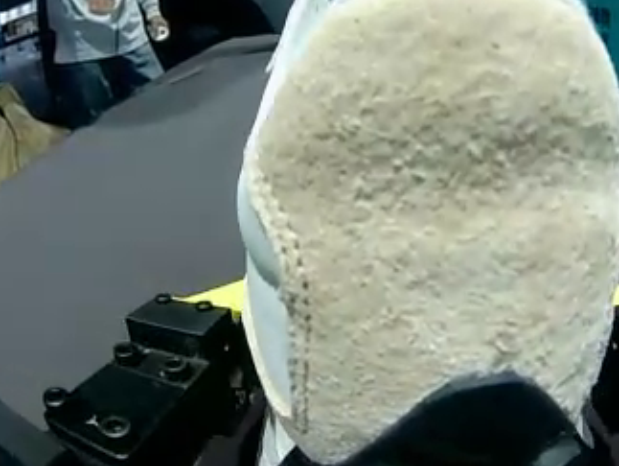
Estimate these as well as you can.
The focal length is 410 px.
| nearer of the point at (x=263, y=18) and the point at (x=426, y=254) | the point at (x=426, y=254) |
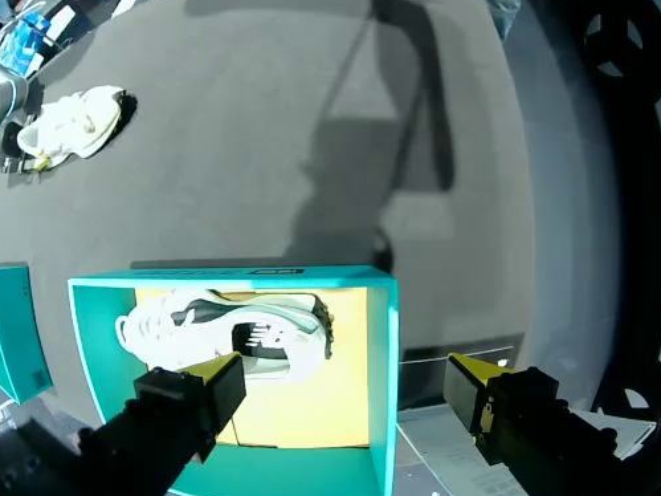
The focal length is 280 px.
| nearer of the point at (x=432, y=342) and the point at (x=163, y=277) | the point at (x=163, y=277) |
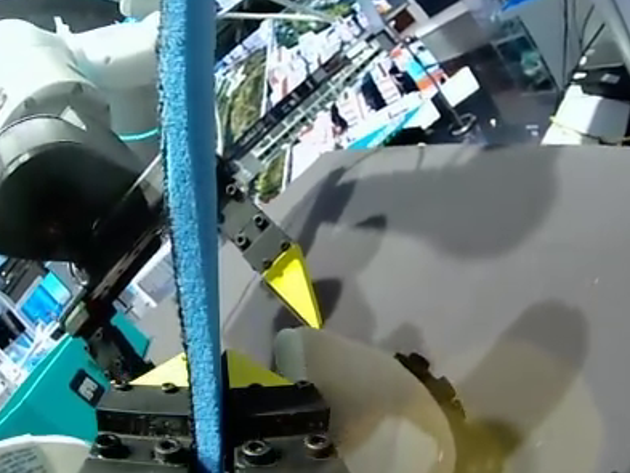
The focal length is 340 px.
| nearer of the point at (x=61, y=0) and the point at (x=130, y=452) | the point at (x=130, y=452) |
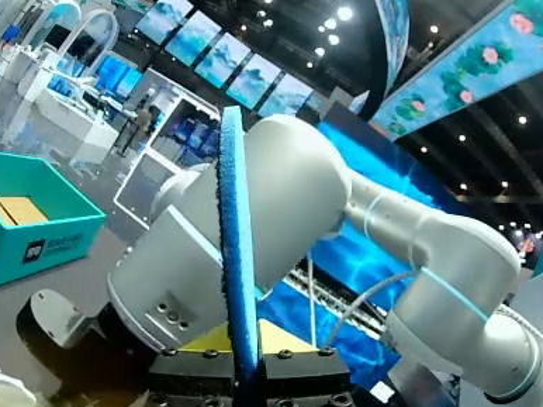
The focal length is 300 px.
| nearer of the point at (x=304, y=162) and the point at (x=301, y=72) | the point at (x=304, y=162) |
